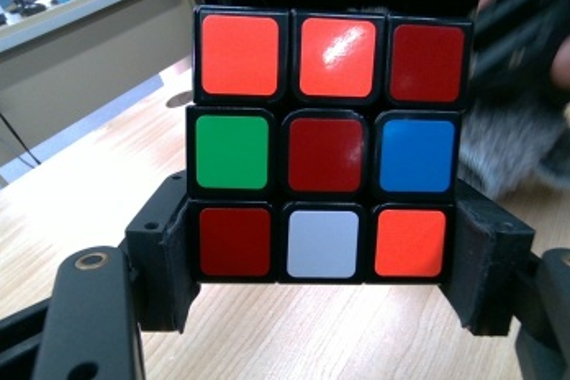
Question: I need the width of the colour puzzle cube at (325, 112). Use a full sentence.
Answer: A gripper closing on the colour puzzle cube at (325, 112) needs an opening of about 6.0 cm.

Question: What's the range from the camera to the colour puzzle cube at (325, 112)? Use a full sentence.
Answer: The colour puzzle cube at (325, 112) is at a depth of 7.7 cm.

